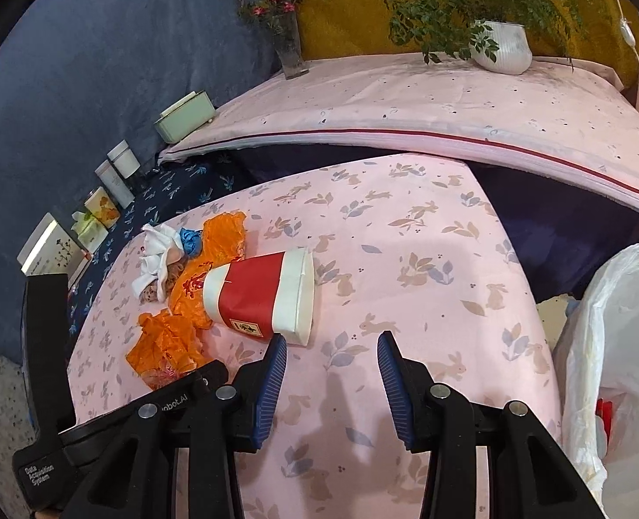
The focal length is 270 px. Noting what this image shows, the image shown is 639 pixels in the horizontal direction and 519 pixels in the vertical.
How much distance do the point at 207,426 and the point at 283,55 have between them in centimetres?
114.3

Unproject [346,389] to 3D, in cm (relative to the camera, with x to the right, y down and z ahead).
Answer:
(1.7, 8.6, 16.5)

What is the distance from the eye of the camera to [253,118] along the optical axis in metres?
0.506

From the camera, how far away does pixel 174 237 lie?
1.004 feet

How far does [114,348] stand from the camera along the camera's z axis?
28.1cm

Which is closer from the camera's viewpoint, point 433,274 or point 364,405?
point 364,405

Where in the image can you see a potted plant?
[502,46]

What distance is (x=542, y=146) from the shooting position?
20.9 cm

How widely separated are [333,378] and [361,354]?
0.026 metres

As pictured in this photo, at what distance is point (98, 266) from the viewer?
1.783 ft

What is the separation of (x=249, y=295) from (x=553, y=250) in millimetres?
618

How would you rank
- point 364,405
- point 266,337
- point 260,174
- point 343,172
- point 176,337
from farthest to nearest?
point 260,174 > point 343,172 > point 176,337 > point 266,337 > point 364,405

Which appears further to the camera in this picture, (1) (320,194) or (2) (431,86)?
(2) (431,86)

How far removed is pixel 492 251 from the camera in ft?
0.626

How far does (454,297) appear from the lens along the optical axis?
0.179 m

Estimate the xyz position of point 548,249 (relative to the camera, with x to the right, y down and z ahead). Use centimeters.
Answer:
(50.4, -3.2, 44.1)

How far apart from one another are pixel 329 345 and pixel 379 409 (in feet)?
0.200

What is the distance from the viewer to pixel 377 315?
0.194 meters
